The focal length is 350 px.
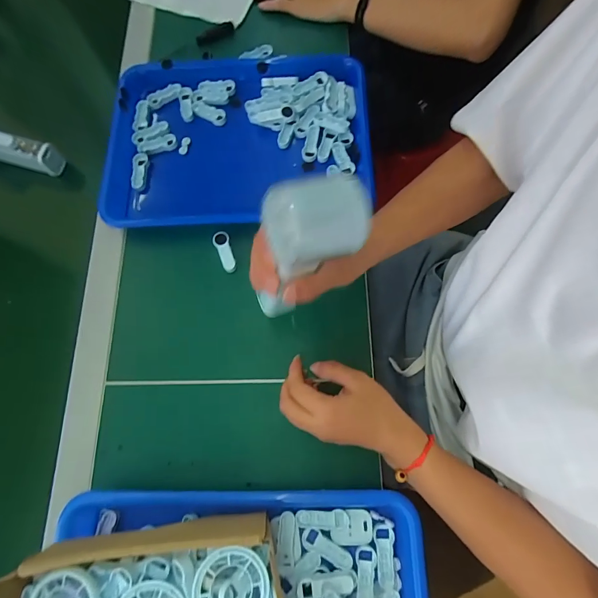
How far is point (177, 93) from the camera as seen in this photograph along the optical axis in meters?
0.473

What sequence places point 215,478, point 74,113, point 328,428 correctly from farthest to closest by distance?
1. point 74,113
2. point 215,478
3. point 328,428

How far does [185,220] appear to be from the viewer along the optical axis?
15.94 inches

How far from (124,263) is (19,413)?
1.820ft

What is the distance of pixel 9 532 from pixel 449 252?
36.89 inches

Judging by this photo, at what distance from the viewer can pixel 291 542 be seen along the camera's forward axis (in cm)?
33.0

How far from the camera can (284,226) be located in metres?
0.232

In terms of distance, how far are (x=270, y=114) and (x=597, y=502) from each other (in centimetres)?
47.2

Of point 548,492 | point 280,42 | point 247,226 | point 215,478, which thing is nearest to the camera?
point 548,492

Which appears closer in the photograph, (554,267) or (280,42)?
(554,267)

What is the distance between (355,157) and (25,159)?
413mm

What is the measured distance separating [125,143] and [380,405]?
438 mm

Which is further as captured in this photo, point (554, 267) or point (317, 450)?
point (317, 450)

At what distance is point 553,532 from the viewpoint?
0.828 feet

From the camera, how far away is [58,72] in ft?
2.993

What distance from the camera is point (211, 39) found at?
19.24 inches

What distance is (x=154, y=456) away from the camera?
367 mm

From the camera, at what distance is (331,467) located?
14.31 inches

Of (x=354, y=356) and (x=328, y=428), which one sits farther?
(x=354, y=356)

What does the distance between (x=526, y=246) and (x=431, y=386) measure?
0.736 feet

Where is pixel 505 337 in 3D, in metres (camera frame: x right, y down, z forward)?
(0.165, 0.030, 0.278)

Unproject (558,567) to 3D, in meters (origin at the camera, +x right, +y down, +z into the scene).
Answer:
(0.181, 0.187, 0.242)

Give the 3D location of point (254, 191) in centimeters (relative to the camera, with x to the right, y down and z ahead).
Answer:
(-5.7, -13.8, 44.5)
